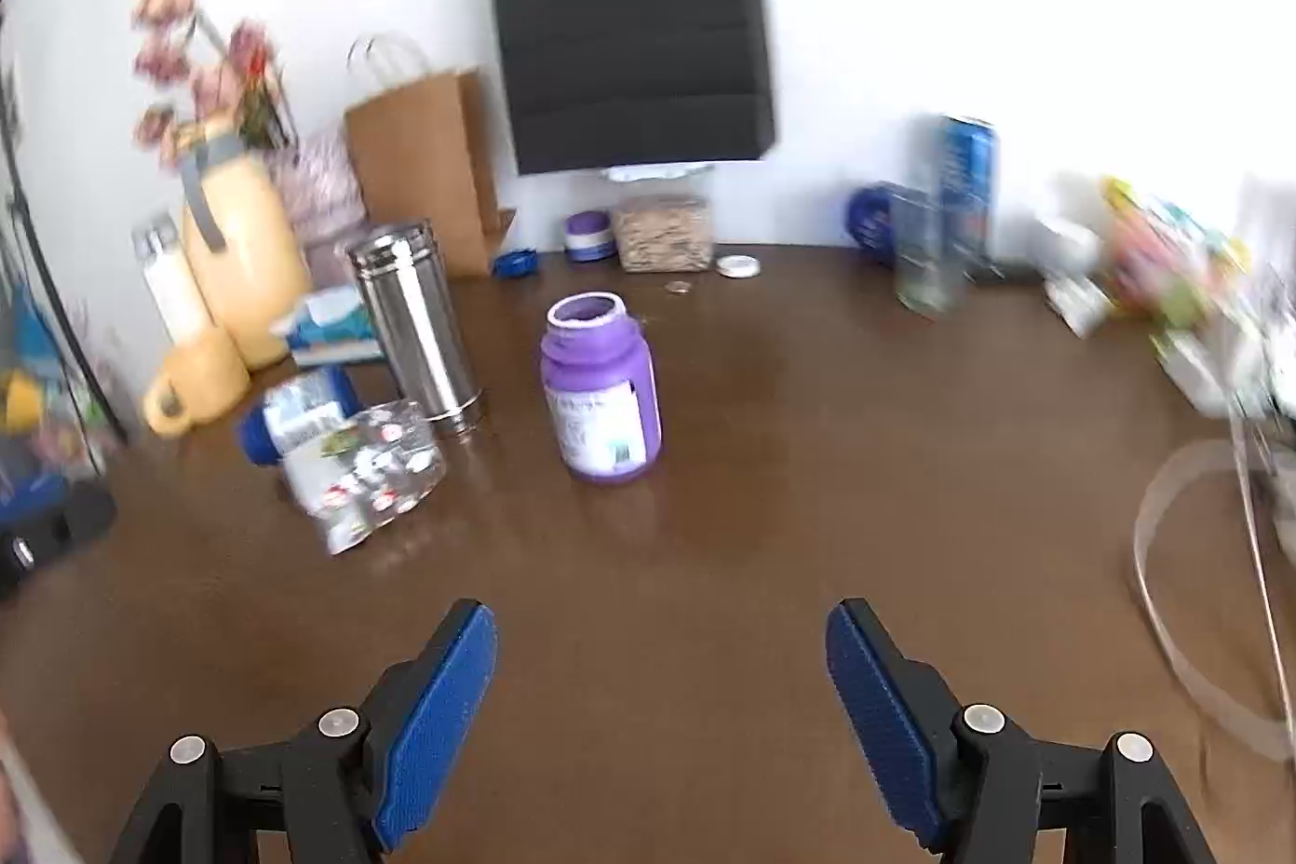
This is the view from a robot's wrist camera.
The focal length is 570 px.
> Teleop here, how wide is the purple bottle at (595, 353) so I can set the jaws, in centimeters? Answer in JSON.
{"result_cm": 5.9}
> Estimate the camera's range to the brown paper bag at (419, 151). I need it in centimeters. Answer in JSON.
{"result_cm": 57.6}
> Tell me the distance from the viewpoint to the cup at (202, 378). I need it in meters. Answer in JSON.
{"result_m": 0.466}
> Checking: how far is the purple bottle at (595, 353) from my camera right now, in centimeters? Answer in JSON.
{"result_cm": 29.2}
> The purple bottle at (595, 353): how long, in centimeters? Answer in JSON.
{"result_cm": 10.9}
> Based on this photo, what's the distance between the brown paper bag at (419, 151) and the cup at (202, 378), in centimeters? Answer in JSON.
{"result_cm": 36.5}
